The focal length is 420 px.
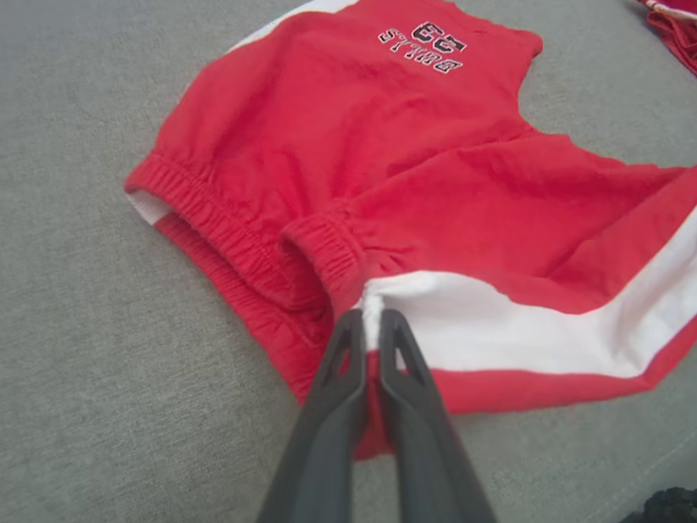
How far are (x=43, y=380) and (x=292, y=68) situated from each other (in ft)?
0.652

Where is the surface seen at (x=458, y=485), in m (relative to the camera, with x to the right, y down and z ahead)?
(0.016, 0.033, 0.058)

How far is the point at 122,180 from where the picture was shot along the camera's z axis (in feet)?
0.695

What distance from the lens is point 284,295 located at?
18.3 cm

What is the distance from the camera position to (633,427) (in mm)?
196

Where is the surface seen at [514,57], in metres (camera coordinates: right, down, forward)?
(0.120, -0.148, 0.301)

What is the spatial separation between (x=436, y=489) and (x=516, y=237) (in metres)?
0.180

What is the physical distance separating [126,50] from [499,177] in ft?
0.760

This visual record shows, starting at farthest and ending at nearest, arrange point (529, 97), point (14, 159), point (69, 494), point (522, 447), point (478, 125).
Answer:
1. point (529, 97)
2. point (478, 125)
3. point (14, 159)
4. point (522, 447)
5. point (69, 494)

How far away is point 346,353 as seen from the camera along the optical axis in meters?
0.092

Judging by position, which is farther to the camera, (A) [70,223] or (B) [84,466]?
(A) [70,223]

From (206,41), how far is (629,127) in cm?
30.2

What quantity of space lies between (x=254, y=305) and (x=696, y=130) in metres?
0.374

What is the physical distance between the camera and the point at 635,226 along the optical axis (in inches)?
6.97

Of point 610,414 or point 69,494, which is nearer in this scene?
point 69,494

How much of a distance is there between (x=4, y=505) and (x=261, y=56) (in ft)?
0.742

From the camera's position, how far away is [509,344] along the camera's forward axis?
0.129 meters

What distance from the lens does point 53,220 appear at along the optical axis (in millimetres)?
197

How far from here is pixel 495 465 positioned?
0.181 m

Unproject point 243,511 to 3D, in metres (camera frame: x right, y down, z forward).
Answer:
(-0.041, 0.097, 0.157)

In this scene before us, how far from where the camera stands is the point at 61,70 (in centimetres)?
24.7

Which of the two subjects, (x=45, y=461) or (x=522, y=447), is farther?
(x=522, y=447)

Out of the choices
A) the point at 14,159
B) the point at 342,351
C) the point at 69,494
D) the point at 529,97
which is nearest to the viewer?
the point at 342,351
